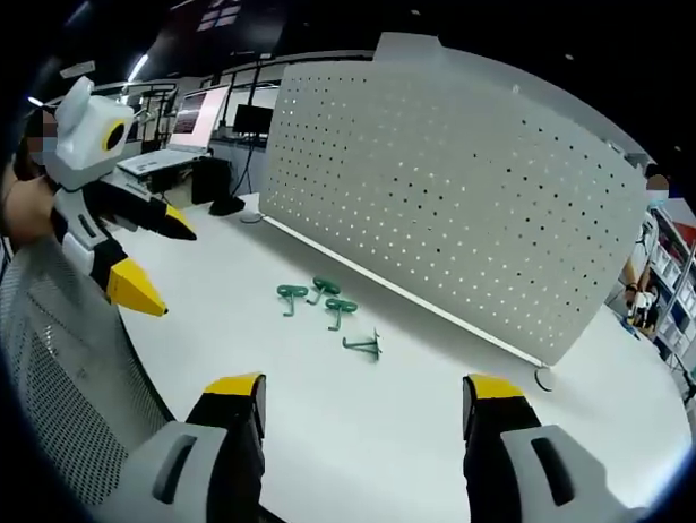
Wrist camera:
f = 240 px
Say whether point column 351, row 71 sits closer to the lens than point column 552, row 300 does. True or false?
false
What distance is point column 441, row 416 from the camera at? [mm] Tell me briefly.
Somewhere near 211 mm.
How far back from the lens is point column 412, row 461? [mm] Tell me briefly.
Its depth is about 162 mm.
